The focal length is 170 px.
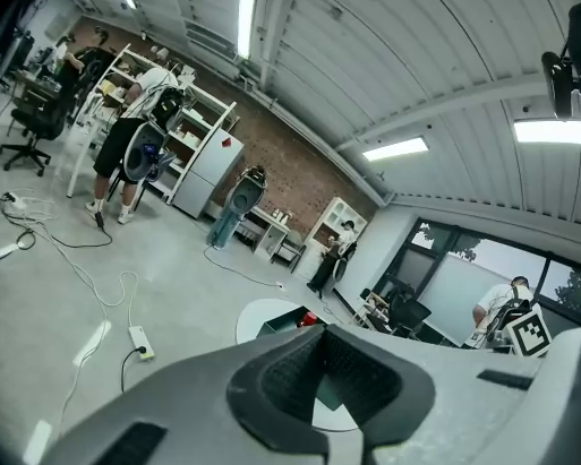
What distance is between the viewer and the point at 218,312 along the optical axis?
4.165ft

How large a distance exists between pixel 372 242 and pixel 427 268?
4.537 ft

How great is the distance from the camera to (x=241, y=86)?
2840 mm

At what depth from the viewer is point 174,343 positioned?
805mm

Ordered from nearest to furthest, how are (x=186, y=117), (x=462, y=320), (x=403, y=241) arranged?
1. (x=462, y=320)
2. (x=186, y=117)
3. (x=403, y=241)

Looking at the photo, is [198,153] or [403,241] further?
[403,241]

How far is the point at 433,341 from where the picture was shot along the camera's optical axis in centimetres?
182.1

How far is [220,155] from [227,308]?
7.675 feet

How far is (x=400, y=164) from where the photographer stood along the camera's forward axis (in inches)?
101.10

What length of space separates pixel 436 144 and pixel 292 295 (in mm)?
2942

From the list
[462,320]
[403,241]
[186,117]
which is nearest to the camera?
[462,320]

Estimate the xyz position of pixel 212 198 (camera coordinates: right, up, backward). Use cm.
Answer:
(-145.8, 62.6, -310.8)

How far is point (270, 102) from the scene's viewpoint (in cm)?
279.1

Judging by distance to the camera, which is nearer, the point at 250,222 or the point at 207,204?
the point at 207,204

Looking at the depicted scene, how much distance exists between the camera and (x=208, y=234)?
7.667 ft

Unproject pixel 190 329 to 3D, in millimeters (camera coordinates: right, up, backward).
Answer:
(-657, -609, -961)

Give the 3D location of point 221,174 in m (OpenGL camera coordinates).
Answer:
(-1.142, 0.935, -2.710)

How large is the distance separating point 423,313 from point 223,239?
289.8 cm

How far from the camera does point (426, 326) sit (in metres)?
2.036

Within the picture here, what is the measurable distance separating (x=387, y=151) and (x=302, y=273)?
8.573 ft

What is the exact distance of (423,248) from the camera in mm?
2765

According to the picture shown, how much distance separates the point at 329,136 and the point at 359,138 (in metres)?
1.075

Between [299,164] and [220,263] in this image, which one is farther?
[299,164]
